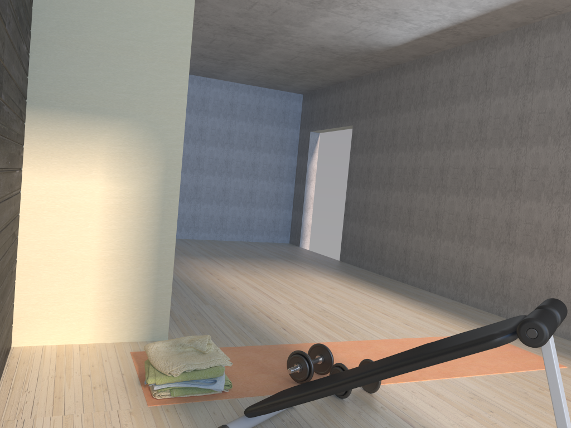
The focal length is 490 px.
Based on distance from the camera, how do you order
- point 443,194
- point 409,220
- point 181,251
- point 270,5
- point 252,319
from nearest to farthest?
point 252,319 → point 270,5 → point 443,194 → point 409,220 → point 181,251

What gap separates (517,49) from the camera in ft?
15.5

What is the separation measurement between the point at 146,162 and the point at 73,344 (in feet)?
3.82

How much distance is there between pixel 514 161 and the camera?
4683 millimetres

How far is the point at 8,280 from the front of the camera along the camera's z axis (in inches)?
94.5

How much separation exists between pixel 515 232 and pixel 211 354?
3.33 metres

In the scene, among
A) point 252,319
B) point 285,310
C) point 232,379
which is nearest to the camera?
point 232,379

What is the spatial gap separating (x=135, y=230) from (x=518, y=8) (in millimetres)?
3702

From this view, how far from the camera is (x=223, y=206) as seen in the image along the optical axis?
8.69 m

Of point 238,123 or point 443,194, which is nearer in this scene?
point 443,194

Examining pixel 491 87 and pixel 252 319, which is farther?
pixel 491 87

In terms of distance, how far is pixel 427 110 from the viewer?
588 centimetres

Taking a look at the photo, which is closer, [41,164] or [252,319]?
[41,164]

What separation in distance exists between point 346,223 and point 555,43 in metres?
3.78

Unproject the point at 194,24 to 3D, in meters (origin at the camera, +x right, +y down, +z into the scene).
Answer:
(-1.02, -2.13, 5.54)

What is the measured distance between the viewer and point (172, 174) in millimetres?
3080

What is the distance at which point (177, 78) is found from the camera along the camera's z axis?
305 cm

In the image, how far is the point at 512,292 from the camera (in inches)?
182

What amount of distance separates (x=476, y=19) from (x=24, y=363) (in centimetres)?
456

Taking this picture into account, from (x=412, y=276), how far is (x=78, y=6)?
4563mm

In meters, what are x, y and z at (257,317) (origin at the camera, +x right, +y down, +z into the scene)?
(-0.22, 0.82, 3.90)

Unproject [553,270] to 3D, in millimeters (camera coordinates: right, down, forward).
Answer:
(2300, 480, 4236)

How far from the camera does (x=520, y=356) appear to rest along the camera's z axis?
349 centimetres
